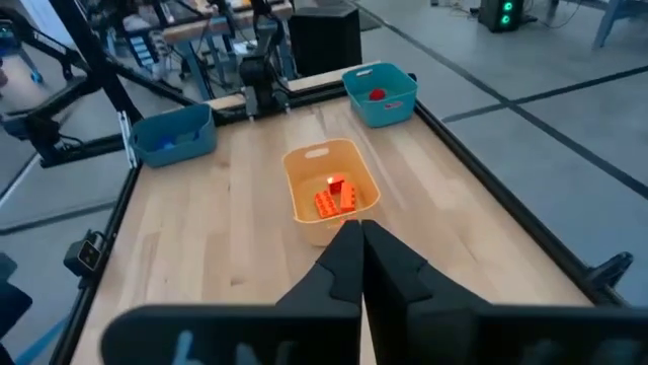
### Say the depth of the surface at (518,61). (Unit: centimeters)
283.4 centimeters

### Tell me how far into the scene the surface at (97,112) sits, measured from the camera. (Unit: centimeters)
298.7 centimeters

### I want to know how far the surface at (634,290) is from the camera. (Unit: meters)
1.265 meters

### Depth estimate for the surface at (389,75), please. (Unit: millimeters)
891 millimeters

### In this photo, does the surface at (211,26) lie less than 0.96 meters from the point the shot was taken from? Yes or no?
no

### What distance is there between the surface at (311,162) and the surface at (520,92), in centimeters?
240.5 centimeters

